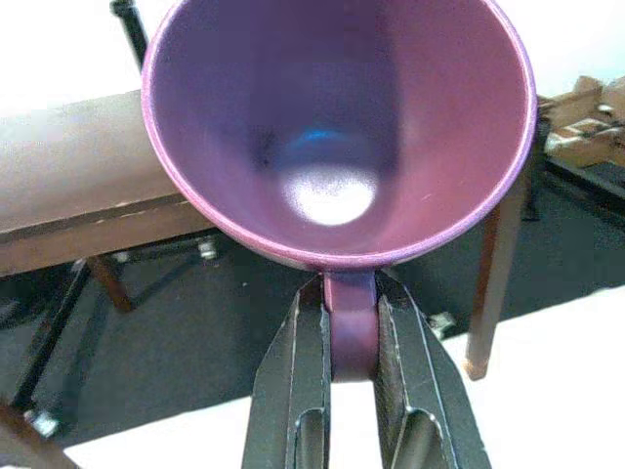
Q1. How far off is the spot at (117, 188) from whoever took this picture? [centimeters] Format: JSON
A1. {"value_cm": 52.9}

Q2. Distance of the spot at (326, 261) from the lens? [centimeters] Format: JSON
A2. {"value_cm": 7.3}

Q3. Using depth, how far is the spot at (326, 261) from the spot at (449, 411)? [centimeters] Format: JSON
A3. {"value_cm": 3.3}

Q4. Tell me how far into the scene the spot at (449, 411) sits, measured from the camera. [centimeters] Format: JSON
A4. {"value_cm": 6.7}

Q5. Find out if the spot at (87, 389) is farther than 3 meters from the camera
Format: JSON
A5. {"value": false}

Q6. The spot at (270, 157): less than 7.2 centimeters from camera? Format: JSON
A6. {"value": false}

